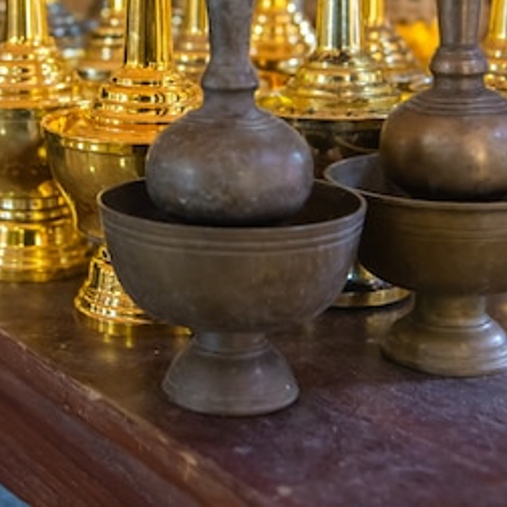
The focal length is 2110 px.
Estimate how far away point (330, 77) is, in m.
0.886
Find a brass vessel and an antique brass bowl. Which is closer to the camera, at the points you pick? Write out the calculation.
Brass vessel: pixel (123, 111), depth ≈ 85.0 cm
Antique brass bowl: pixel (232, 290), depth ≈ 73.2 cm
Comparison: 73.2 < 85.0
Closer to the camera: antique brass bowl
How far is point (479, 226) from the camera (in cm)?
76.3
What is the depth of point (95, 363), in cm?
81.4
